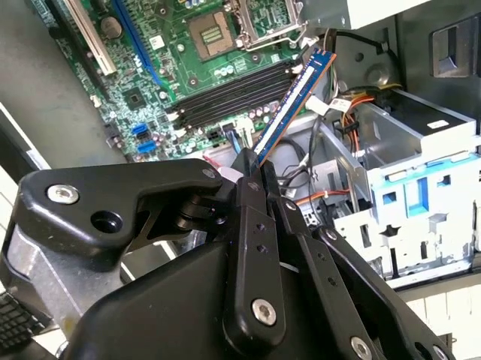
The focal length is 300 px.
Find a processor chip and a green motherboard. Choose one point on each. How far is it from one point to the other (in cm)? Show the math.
Processor chip: at (209, 30), depth ≈ 31.3 cm
Green motherboard: at (188, 37), depth ≈ 31.7 cm
Gap in the image plane ≈ 2.4 cm
Depth gap = 31.7 - 31.3 = 0.4 cm
Straight-line distance = √(gap in the image plane² + depth gap²) = √(2.4² + 0.4²) = 2.4 cm
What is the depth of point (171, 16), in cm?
30.7
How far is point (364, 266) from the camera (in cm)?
10.4
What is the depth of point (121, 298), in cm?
5.9
